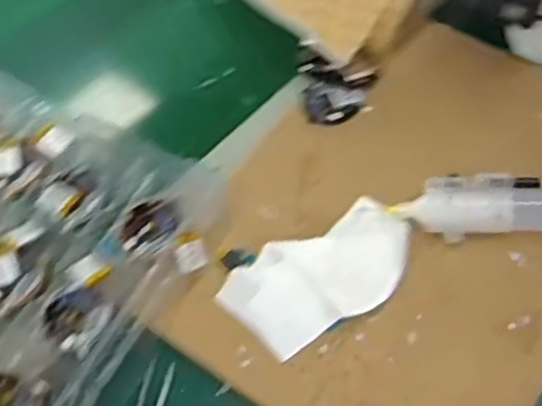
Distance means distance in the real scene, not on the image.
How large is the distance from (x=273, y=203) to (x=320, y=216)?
0.034 meters

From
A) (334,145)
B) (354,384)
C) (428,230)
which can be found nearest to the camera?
(354,384)

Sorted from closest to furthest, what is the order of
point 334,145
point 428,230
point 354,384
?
point 354,384 → point 428,230 → point 334,145

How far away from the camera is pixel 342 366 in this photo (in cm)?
43.3

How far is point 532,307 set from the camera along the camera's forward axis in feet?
1.466

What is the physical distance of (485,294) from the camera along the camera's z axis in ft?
1.485

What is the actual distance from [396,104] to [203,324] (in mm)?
216

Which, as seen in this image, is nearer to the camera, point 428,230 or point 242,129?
point 428,230

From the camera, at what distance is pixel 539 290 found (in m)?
0.450

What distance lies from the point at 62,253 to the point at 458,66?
0.314m

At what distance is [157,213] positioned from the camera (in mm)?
477

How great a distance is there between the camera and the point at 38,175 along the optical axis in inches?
20.50

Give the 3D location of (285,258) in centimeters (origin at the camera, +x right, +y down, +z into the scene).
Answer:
(0.9, 3.6, 46.5)

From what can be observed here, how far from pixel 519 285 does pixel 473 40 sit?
197 mm

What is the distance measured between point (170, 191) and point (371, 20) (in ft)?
0.624

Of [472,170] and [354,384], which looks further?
[472,170]

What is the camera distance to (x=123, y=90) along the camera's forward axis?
608mm

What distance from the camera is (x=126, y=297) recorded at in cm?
46.0

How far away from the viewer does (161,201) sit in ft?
1.562

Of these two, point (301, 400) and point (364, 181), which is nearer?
point (301, 400)

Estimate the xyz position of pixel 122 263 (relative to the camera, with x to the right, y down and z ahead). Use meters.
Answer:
(-0.096, 0.039, 0.468)

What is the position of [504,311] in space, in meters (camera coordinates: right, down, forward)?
(0.149, 0.069, 0.448)

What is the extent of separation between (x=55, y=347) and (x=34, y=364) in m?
0.015
